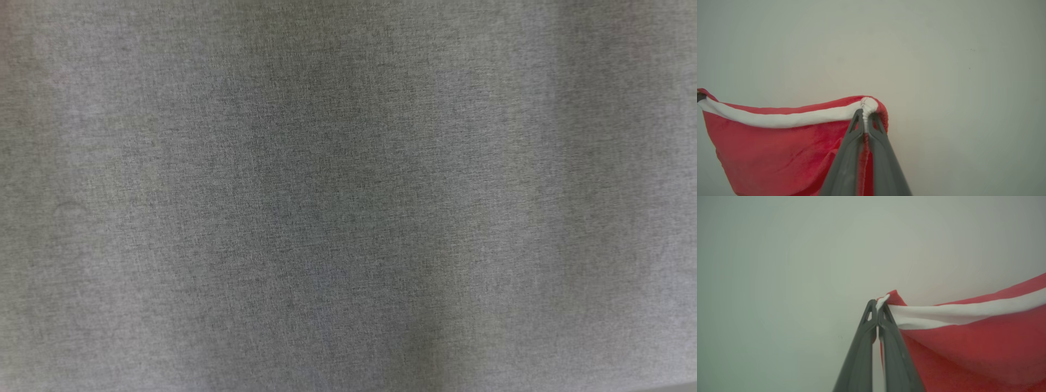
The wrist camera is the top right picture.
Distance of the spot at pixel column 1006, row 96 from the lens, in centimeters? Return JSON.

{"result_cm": 21.7}

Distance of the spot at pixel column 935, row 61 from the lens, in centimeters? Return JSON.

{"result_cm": 25.4}

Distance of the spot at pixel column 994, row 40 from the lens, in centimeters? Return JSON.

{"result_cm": 22.7}

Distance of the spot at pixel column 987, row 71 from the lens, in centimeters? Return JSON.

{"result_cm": 22.6}

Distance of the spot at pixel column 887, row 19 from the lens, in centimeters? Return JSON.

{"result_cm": 27.4}

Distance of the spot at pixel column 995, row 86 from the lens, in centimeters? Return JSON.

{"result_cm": 22.1}

